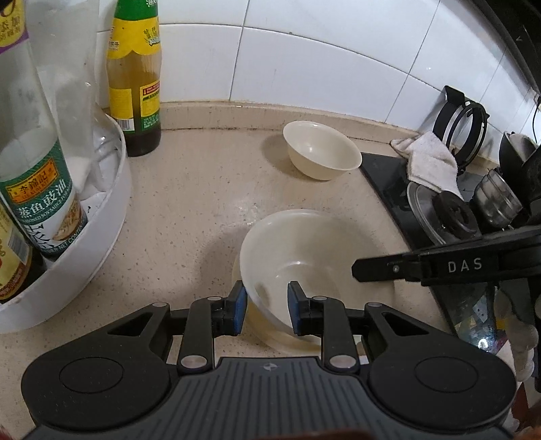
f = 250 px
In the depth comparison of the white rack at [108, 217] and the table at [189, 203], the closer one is the white rack.
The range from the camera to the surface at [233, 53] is 29.5cm.
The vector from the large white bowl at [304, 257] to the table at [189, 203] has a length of 14.0cm.
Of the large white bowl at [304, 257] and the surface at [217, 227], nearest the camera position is the large white bowl at [304, 257].
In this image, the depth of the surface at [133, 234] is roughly 22.9cm.
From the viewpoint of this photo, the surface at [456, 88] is 40.7cm away.
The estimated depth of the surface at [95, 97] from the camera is 16.9cm.
